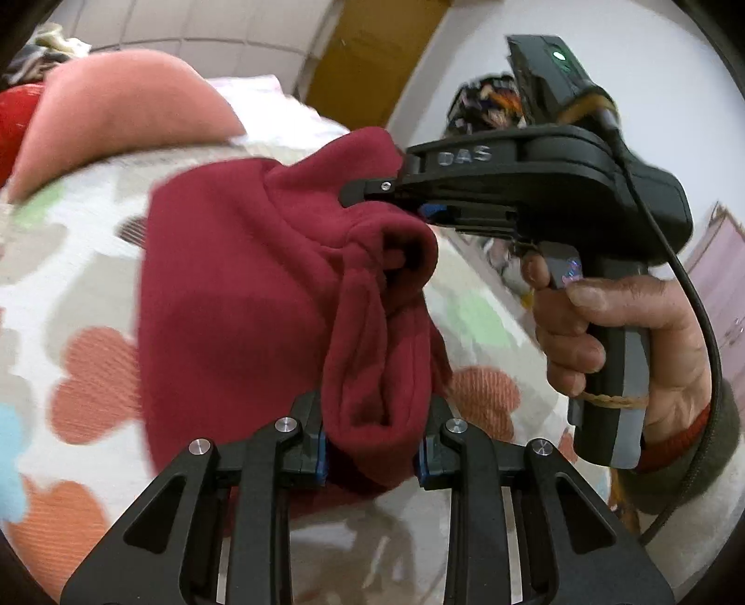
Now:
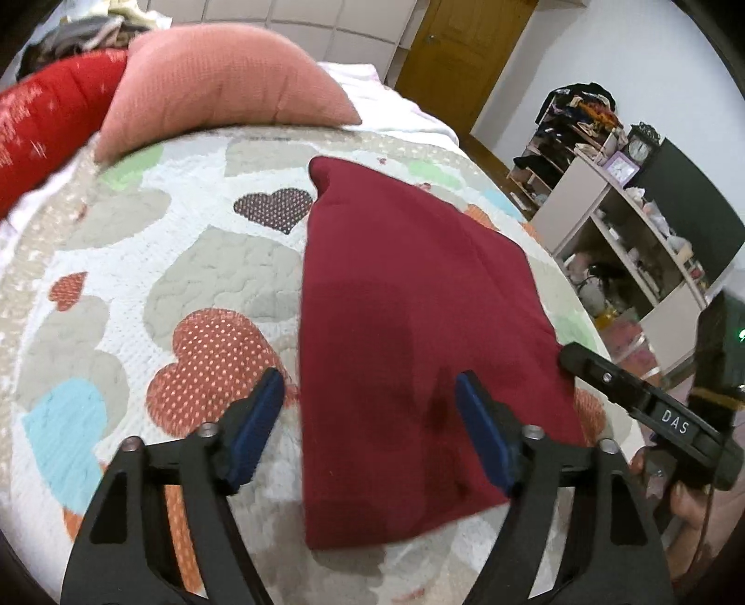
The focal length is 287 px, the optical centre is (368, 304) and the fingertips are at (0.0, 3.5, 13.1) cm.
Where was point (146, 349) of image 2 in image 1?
[45, 369]
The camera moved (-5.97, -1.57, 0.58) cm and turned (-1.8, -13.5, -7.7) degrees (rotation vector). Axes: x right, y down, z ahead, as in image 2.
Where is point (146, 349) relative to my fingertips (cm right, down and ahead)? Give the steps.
In image 1: (45, 369)
Lens distortion: large, but it mostly cancels out here
With the camera's turn undone = (45, 369) rotated by (1.8, 13.5, 7.7) degrees = (165, 317)
Disparity in y = 317 - 349 = -32 px
Pixels from centre = 317 - 304 = 13 px
Depth = (focal length * move down - pixels from centre * move ahead) / disparity = (287 * (-1.57) - 13 * 0.58) / (-32) = (-450.59 - 7.54) / (-32) = -458.13 / (-32) = 14.3 cm
Right of the camera ≈ -14.3 cm
Down from the camera ≈ 2.9 cm
Offset = (right, down, depth) - fingertips = (-14.3, 2.9, 14.3) - (0.0, 3.5, 13.1) = (-14.3, -0.6, 1.2) cm
Between the fingers? no
